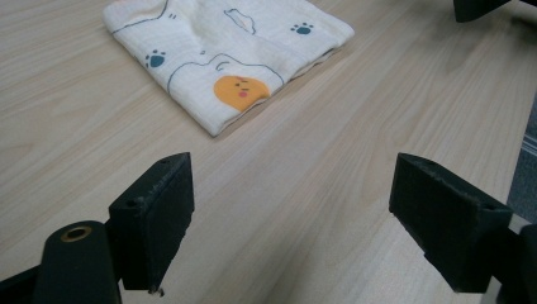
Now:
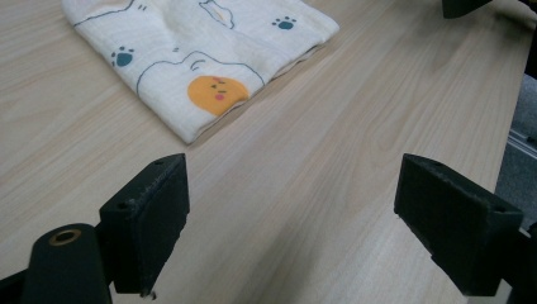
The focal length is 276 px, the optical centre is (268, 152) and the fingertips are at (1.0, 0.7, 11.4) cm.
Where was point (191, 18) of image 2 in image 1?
[217, 24]
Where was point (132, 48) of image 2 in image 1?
[164, 51]
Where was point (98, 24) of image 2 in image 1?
[134, 31]
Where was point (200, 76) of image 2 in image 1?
[225, 76]
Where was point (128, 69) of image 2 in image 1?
[160, 69]
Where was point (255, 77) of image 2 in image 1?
[275, 77]
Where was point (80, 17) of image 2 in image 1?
[118, 25]
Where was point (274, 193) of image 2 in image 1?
[293, 182]
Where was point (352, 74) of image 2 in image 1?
[367, 75]
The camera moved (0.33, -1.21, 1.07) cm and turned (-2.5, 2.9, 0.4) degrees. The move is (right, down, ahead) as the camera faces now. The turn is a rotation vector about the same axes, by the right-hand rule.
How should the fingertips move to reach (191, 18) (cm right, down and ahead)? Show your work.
Match in image 1: (217, 24)
Lens distortion: small
With the camera's turn undone = (217, 24) rotated by (2.5, -2.9, -0.4) degrees = (200, 8)
Shift in y = 8 - 18 = -10 px
Pixels from centre = 8 - 152 = -144 px
Depth = (focal length * move down - pixels from centre * move ahead) / shift = (276 * (-1.21) - (-144) * 1.07) / (-10) = (-333.96 - (-154.08)) / (-10) = -179.88 / (-10) = 18.0 cm
Right of the camera = (x - centre x) * depth / focal length = (191 - 268) * 18.0 / 276 = -5.0 cm
Down from the camera = (y - centre y) * depth / focal length = (18 - 152) * 18.0 / 276 = -8.7 cm
Offset = (right, down, depth) - fingertips = (-5.0, -8.7, 18.0) - (1.0, 0.7, 11.4) = (-6.0, -9.4, 6.6) cm
Between the fingers? no
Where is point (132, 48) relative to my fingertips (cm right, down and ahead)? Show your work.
Match in image 1: (164, 51)
Lens distortion: small
With the camera's turn undone = (164, 51) rotated by (2.5, -2.9, -0.4) degrees = (145, 36)
Shift in x = 145 - 132 = 13 px
Pixels from centre = 145 - 268 = -123 px
Depth = (focal length * move right - pixels from centre * move ahead) / shift = (276 * 0.33 - (-123) * 1.07) / 13 = (91.08 - (-131.61)) / 13 = 222.69 / 13 = 17.1 cm
Right of the camera = (x - centre x) * depth / focal length = (132 - 268) * 17.1 / 276 = -8.4 cm
Down from the camera = (y - centre y) * depth / focal length = (48 - 152) * 17.1 / 276 = -6.4 cm
Offset = (right, down, depth) - fingertips = (-8.4, -6.4, 17.1) - (1.0, 0.7, 11.4) = (-9.4, -7.1, 5.7) cm
Between the fingers? no
